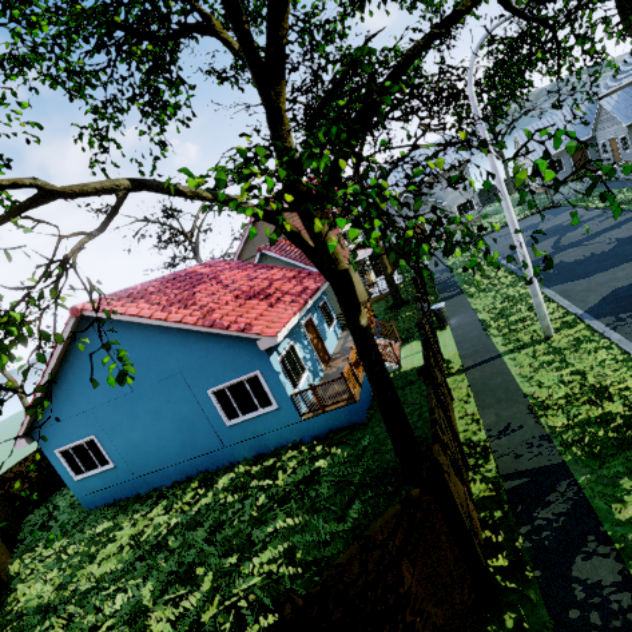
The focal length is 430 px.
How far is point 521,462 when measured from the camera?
8500mm

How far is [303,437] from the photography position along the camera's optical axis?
13750 millimetres

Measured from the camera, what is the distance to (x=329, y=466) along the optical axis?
11.6 m

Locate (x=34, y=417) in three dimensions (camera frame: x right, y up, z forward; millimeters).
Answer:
(-10229, -3747, 15648)

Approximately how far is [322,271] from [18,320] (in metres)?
5.42

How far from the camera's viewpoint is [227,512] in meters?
12.2

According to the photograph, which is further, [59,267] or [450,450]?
[450,450]

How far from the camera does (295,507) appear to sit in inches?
413

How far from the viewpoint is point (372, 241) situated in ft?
17.1

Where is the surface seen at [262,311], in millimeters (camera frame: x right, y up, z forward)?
(-1794, 81, 14630)

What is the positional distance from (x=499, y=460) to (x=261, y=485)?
287 inches

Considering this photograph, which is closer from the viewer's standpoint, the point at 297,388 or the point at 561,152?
the point at 297,388

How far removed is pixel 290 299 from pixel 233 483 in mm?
6935

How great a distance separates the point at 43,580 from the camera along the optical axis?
1288 centimetres

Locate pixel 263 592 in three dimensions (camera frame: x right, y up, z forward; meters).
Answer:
(-1.09, -5.81, 8.51)

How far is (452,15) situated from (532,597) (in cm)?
927

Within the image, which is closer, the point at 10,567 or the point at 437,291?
the point at 10,567

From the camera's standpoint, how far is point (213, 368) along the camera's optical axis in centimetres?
1371

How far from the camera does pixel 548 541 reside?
21.4 ft

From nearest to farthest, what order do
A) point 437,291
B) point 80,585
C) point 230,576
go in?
point 230,576 → point 80,585 → point 437,291

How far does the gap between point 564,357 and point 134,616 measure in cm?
1292

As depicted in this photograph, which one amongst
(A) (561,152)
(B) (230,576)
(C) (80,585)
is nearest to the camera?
(B) (230,576)

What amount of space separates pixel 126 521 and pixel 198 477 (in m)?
2.77
